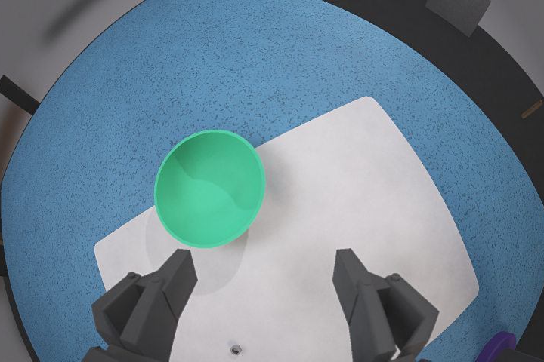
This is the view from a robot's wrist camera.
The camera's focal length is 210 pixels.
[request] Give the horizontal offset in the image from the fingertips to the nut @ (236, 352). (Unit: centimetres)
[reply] Should be 3.1 centimetres left.
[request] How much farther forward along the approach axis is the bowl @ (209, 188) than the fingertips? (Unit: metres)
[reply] 0.089 metres forward.
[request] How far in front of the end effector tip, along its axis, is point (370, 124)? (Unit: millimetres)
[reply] Looks like 115 millimetres.
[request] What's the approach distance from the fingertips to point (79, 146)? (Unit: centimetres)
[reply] Estimated 14.9 centimetres.
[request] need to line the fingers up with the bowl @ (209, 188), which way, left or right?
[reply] I'm going with left.
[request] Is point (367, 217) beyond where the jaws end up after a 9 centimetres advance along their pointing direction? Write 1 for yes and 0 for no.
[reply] 0
